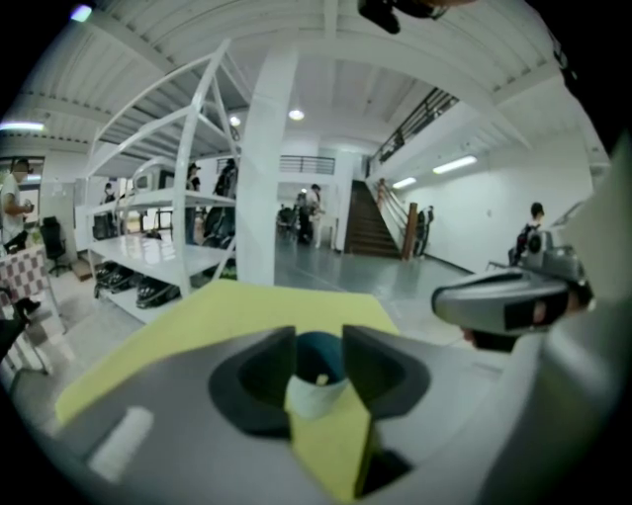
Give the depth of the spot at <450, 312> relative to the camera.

roughly 9 centimetres

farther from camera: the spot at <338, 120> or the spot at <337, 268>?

the spot at <338, 120>

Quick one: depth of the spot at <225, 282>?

roughly 51 centimetres

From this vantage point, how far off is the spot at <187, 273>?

roughly 57 centimetres

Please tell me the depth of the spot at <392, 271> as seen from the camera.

roughly 200 centimetres

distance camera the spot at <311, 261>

roughly 214 centimetres

